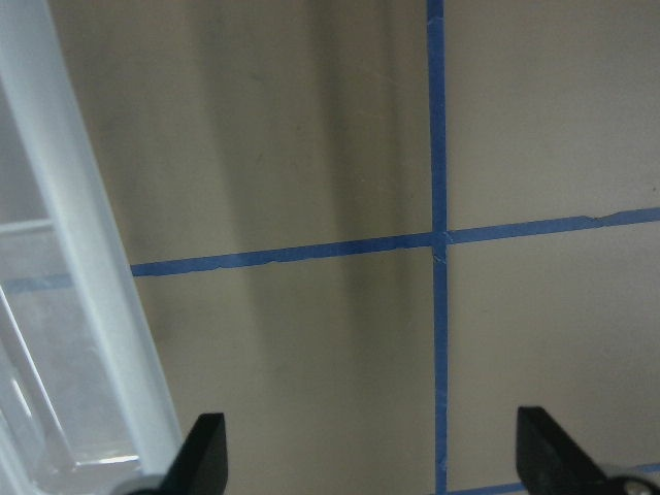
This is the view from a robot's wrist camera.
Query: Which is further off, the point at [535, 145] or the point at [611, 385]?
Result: The point at [611, 385].
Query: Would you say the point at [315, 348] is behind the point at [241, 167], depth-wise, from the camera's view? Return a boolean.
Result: True
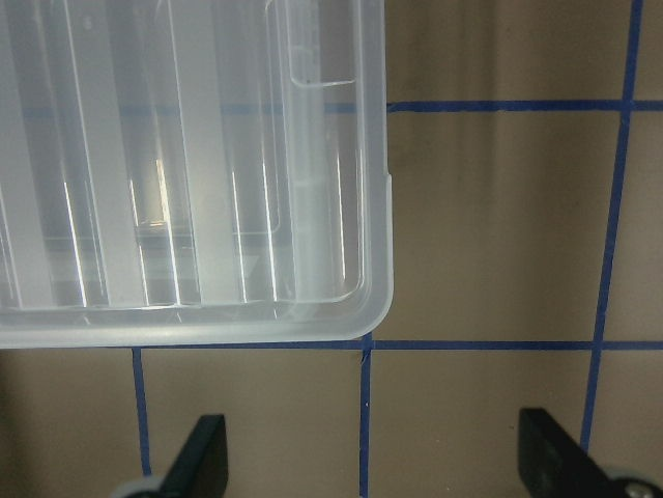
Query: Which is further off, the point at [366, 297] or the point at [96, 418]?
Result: The point at [96, 418].
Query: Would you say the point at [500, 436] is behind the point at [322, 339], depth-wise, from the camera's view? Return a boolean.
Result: True
